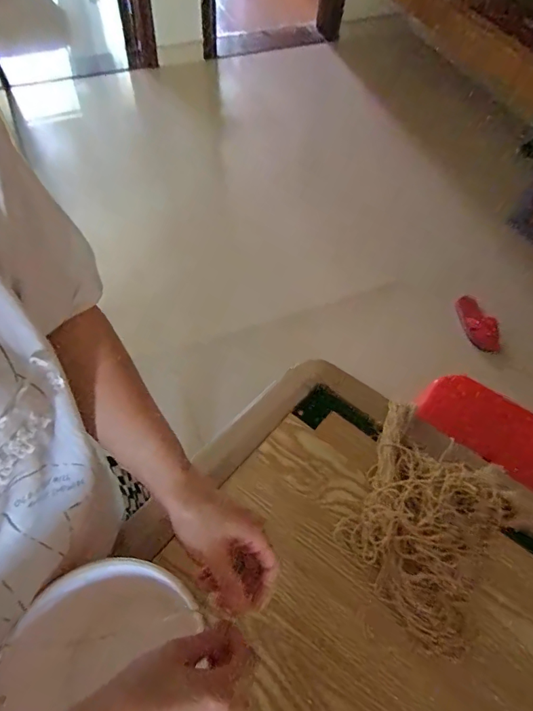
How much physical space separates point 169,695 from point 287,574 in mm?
247

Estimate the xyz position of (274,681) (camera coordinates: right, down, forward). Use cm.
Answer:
(0.9, 33.5, 43.1)

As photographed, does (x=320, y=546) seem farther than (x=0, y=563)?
Yes

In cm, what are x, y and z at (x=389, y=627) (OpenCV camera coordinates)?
(13.4, 29.7, 46.3)

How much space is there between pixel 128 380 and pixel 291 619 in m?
0.315

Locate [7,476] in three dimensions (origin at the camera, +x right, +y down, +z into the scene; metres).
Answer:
(-0.163, 0.077, 0.271)

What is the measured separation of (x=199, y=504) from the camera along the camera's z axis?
1.162 ft

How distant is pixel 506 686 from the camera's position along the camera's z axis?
448 millimetres

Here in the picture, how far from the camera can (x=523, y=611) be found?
480mm

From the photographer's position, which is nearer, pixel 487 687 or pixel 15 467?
pixel 15 467

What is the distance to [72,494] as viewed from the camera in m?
0.355

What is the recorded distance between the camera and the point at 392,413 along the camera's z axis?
0.623 meters

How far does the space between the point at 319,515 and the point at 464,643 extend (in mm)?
200

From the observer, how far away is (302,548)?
1.696 feet

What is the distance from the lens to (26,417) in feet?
0.917

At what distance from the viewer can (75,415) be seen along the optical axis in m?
0.340

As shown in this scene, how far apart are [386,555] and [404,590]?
0.131 ft

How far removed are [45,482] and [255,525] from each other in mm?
169

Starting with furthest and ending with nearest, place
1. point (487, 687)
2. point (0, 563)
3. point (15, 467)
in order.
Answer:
1. point (487, 687)
2. point (0, 563)
3. point (15, 467)

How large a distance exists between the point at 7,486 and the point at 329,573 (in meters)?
0.368

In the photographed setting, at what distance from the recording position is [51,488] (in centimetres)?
33.7

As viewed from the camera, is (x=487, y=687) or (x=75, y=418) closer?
(x=75, y=418)

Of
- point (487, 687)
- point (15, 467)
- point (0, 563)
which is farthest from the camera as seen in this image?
point (487, 687)
